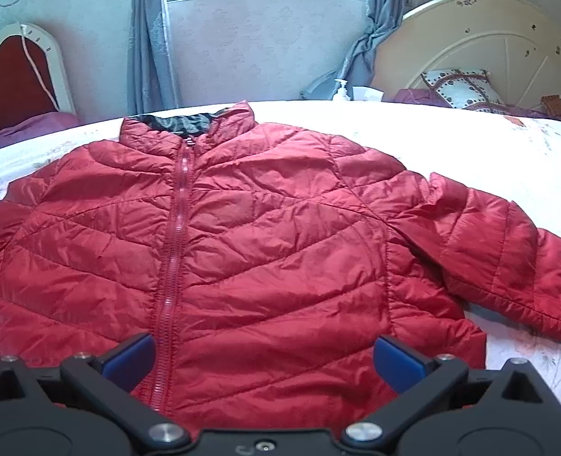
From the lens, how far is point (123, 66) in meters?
1.179

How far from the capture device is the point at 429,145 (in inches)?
18.50

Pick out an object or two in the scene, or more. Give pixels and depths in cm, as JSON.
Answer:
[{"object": "pump bottle", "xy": [342, 89], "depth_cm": 120.9}, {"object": "cream round headboard", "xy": [495, 41], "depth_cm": 124.0}, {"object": "red quilted puffer jacket", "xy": [256, 240], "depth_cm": 28.4}]

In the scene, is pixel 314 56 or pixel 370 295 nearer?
pixel 370 295

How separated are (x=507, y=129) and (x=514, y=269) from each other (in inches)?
18.62

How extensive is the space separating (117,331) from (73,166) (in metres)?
0.249

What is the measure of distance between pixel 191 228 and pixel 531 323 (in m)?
0.321

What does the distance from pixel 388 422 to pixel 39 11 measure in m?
1.630

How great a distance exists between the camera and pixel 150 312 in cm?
22.4

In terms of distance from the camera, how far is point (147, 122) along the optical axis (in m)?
0.443

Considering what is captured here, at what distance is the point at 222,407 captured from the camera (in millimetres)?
173

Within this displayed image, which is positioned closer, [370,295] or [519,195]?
[370,295]

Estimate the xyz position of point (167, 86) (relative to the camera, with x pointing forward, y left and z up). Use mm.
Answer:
(1148, 416, 543)

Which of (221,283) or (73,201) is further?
(73,201)

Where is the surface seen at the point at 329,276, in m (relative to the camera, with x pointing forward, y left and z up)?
(0.255, -0.038, -0.037)

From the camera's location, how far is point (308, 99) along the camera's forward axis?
4.579ft

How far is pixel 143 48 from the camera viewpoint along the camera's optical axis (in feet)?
3.372

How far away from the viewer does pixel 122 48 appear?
44.33 inches
